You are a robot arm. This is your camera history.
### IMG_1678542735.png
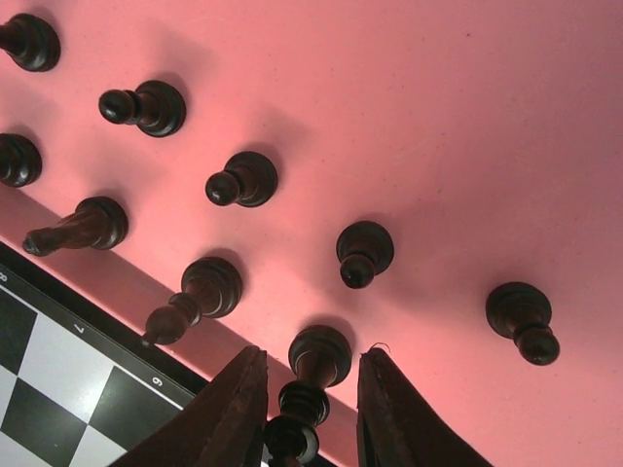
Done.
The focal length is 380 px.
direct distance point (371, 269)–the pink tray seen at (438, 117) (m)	0.042
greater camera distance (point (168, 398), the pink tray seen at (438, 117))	point (168, 398)
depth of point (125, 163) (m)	0.119
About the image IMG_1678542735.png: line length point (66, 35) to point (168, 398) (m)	0.116
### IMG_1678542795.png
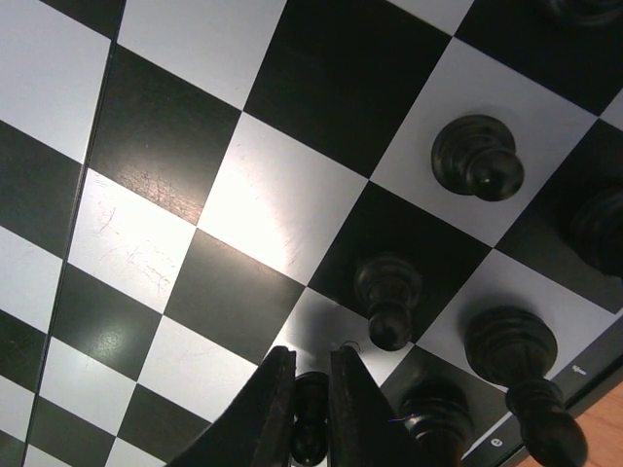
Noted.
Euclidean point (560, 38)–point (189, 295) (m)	0.102
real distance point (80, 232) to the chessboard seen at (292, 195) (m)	0.062
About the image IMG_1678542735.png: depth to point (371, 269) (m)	0.088
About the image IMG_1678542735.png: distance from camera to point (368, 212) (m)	0.105
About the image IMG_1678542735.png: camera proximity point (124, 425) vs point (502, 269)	point (502, 269)
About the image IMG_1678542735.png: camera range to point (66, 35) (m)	0.112
